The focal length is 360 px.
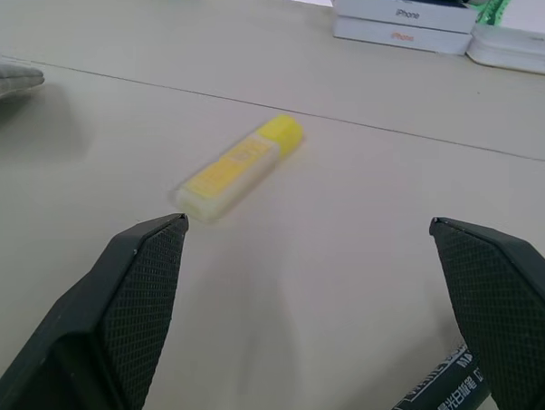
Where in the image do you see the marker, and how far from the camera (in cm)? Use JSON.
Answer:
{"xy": [431, 393], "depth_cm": 12.2}

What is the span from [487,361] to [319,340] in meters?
0.075

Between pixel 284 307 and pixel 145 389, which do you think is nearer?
pixel 145 389

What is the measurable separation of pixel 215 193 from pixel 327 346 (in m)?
0.102

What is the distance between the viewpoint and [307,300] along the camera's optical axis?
15.3 cm

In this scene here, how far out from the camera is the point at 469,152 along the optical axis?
10.82 inches

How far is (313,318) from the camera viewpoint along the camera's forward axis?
0.147 m

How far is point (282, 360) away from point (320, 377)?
0.049 feet

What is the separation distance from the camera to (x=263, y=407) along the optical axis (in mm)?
118

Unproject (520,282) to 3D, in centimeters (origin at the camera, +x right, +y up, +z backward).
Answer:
(4.5, -1.4, -6.5)

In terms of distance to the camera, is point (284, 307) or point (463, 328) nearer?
point (463, 328)

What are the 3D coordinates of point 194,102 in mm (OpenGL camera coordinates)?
(-64, 84, -295)

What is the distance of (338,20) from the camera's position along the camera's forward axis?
454mm

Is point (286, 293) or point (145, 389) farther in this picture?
point (286, 293)

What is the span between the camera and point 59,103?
27.0 cm

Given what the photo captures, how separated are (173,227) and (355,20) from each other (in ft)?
1.490

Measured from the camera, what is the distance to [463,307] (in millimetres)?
83

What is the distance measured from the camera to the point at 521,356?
0.064 m
